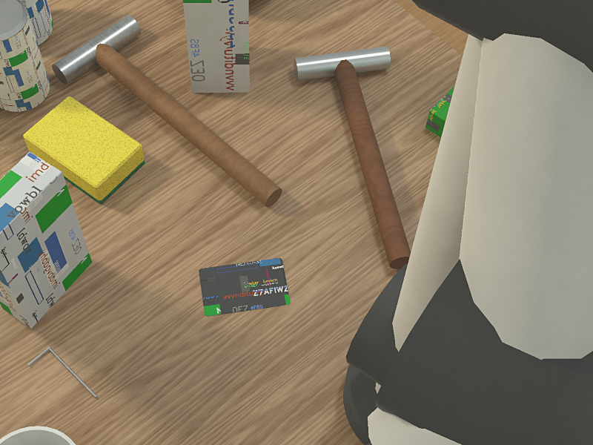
Estimate the camera's range to the card at column 244, row 286.
(A) 472 mm (B) 900 mm
(B)
Tell me the distance from the viewpoint to point column 472, row 241.
(A) 563 mm (B) 390 mm
(B)
Guess how far the hammer at column 363, row 136 is from the lens.
(A) 2053 mm (B) 4329 mm (C) 974 mm (D) 9130 mm
(C)
How far does the camera sit from the hex key at column 66, row 366?
(A) 3574 mm (B) 1369 mm (C) 847 mm (D) 2212 mm
(C)
